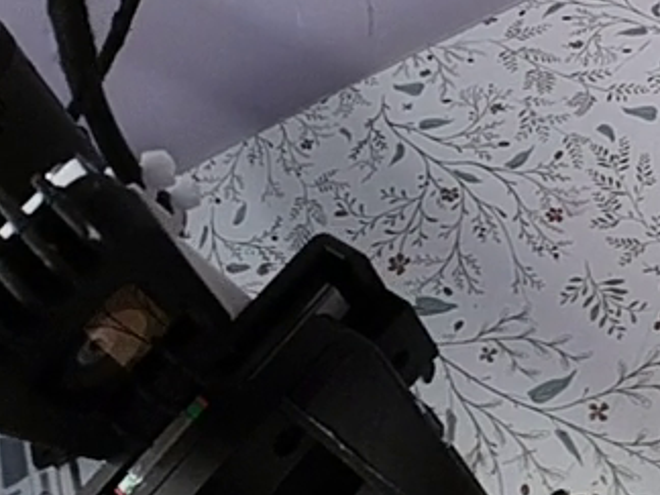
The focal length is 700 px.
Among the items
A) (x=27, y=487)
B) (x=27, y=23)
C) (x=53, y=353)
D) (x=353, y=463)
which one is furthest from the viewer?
(x=27, y=23)

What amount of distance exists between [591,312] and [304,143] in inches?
12.88

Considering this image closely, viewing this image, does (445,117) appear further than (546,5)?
No

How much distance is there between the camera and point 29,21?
23.40 inches

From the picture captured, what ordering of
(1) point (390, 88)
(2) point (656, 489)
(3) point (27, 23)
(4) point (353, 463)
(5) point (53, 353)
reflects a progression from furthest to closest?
(1) point (390, 88), (3) point (27, 23), (2) point (656, 489), (4) point (353, 463), (5) point (53, 353)

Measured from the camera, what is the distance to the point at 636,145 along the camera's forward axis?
20.76 inches

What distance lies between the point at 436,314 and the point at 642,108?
260 millimetres

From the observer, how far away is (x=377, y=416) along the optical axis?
0.133 m

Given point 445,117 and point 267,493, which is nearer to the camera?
point 267,493

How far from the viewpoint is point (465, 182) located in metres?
0.565

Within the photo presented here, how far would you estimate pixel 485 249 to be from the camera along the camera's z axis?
0.517 m

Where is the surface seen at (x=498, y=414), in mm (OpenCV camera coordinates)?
(107, 110, 435)

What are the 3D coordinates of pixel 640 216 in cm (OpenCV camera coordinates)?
(23.3, -2.0, 48.6)

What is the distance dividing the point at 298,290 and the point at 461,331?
1.115ft

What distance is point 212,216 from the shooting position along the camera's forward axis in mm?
640

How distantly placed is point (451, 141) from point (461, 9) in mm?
238

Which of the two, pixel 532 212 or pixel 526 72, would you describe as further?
pixel 526 72

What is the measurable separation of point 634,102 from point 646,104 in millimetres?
12

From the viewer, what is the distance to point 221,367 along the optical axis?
0.496 ft

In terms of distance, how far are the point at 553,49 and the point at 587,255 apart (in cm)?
25.2

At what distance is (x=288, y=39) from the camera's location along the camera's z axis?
0.706 metres

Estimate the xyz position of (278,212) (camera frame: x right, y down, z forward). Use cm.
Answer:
(-4.6, -3.0, 61.6)

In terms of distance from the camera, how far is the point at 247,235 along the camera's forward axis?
612 mm
